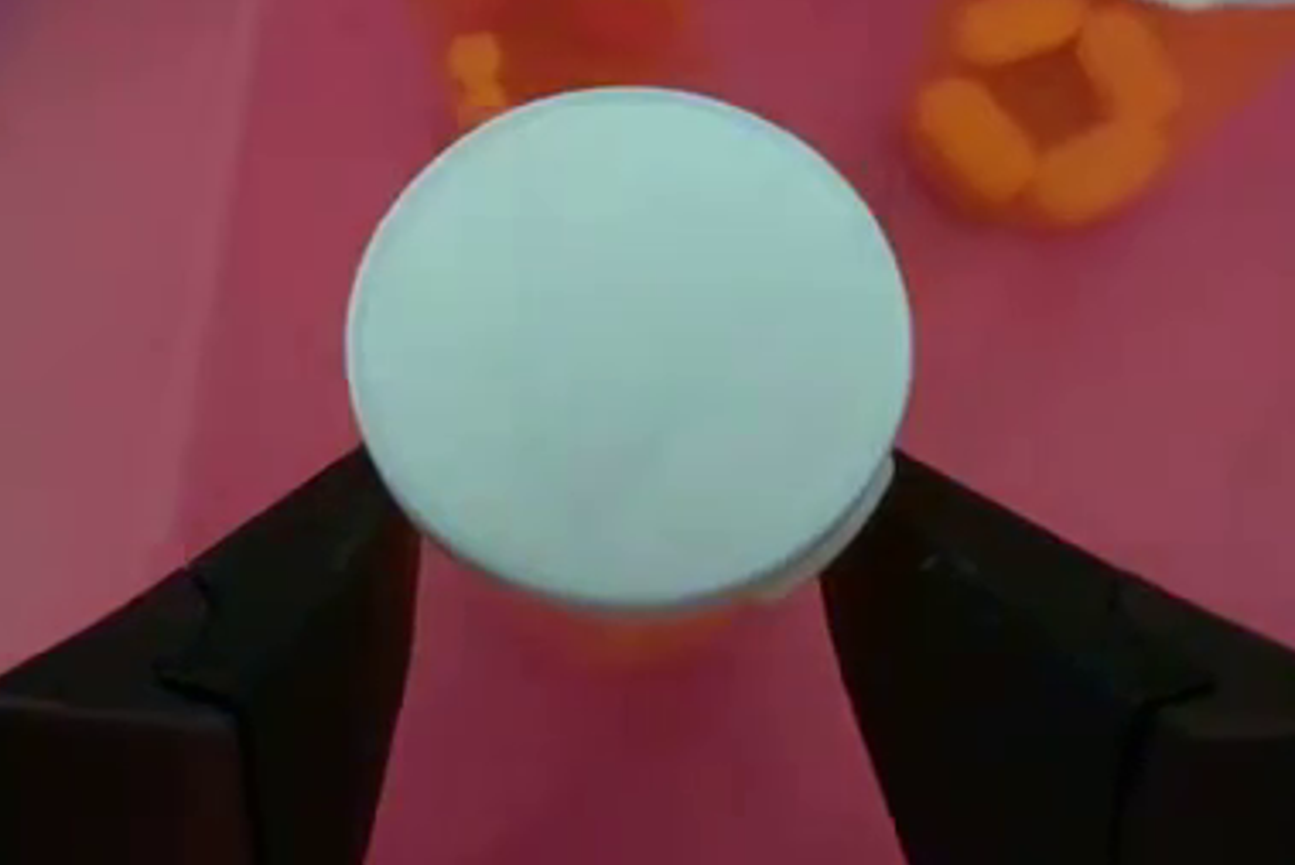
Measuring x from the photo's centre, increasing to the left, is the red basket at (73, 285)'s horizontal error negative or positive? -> Positive
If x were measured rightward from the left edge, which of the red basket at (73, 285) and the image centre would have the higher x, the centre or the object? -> The centre
